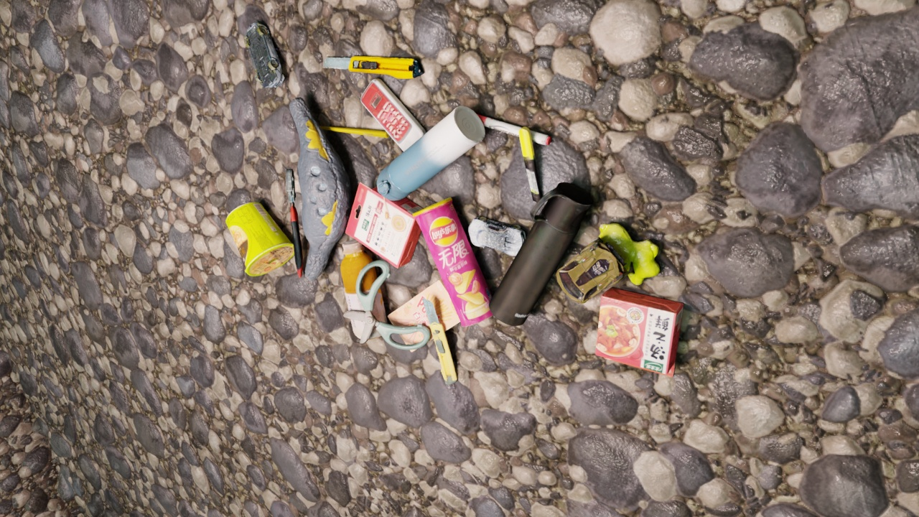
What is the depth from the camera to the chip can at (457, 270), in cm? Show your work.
Opposite edges: (431, 204), (480, 321)
Real size parallel to the image plane ≈ 21.4 cm
Size in the image = √((480 - 431)² + (321 - 204)²) = 127 px
Focal length ≈ 660 px
Depth = focal length × real size / size in the image = 660 × 21.4 / 127 = 111.2 cm
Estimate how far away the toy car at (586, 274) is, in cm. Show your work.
Opposite edges: (563, 291), (616, 252)
Real size parallel to the image plane ≈ 9.9 cm
Size in the image = √((616 - 563)² + (291 - 252)²) = 66 px
Depth = focal length × real size / size in the image = 660 × 9.9 / 66 = 99.0 cm
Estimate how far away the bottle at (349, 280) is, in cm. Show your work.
Opposite edges: (350, 238), (368, 338)
Real size parallel to the image plane ≈ 19.3 cm
Size in the image = √((368 - 350)² + (338 - 238)²) = 102 px
Depth = focal length × real size / size in the image = 660 × 19.3 / 102 = 124.9 cm
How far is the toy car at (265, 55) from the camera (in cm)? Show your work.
Opposite edges: (252, 23), (276, 87)
Real size parallel to the image plane ≈ 12.6 cm
Size in the image = √((276 - 252)² + (87 - 23)²) = 68 px
Depth = focal length × real size / size in the image = 660 × 12.6 / 68 = 122.3 cm
